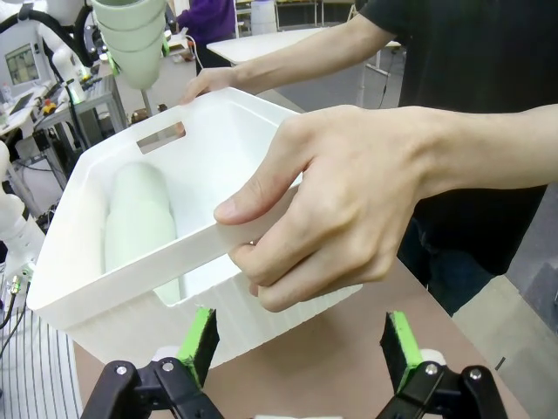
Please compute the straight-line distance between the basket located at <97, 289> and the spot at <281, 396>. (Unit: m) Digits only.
0.326
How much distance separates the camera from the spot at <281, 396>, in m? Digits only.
0.394
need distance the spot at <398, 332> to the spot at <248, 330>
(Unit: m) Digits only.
0.162
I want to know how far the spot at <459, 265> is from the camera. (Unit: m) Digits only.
0.583
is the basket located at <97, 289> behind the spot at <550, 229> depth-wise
no
